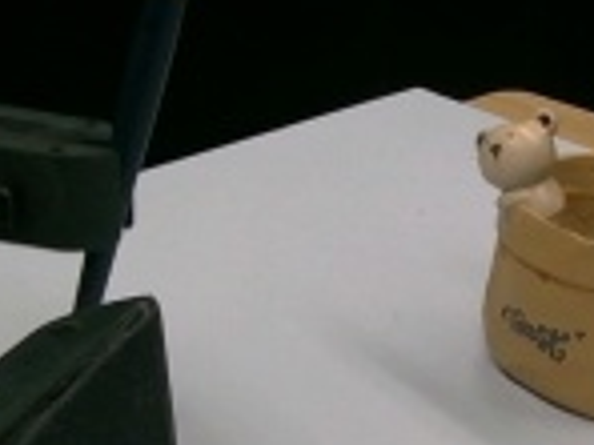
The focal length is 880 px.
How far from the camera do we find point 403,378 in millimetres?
345

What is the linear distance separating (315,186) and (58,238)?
1.063ft

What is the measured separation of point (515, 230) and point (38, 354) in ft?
0.782

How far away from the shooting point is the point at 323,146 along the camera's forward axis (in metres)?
0.571

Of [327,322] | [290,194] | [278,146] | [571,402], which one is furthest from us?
[278,146]

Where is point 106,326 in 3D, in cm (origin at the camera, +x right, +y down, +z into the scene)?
(-1.8, 1.0, 8.8)

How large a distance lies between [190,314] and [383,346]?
0.304 ft

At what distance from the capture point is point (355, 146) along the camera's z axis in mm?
567

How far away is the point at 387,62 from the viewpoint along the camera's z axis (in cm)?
143.3

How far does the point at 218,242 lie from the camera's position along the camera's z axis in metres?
0.469

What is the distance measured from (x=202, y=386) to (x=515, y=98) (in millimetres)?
405

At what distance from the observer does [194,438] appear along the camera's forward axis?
32.8cm

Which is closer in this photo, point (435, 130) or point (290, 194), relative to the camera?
point (290, 194)

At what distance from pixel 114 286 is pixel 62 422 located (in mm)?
367

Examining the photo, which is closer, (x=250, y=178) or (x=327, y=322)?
(x=327, y=322)

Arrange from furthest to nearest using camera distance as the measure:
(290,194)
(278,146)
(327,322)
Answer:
(278,146) > (290,194) > (327,322)

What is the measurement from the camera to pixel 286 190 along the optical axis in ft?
1.701

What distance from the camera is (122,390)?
3.39 inches

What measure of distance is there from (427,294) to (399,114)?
240 millimetres

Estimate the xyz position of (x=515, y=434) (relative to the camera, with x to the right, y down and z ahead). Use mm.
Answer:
(79, 77, 305)

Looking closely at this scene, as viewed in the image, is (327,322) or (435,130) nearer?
(327,322)

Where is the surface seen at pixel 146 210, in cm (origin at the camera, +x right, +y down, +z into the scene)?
(-7.9, -0.5, 50.9)

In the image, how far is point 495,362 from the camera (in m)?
0.345
